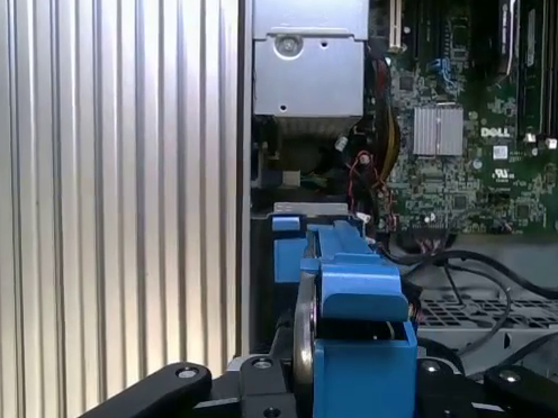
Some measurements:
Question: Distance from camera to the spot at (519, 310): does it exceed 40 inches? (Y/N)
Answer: N

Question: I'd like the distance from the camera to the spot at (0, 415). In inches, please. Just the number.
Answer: 17.1

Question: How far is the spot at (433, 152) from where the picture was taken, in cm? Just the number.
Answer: 38.9

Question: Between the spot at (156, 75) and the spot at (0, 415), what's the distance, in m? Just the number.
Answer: 0.354

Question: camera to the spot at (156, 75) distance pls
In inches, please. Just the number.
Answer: 16.4

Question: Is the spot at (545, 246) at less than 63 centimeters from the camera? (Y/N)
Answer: Y

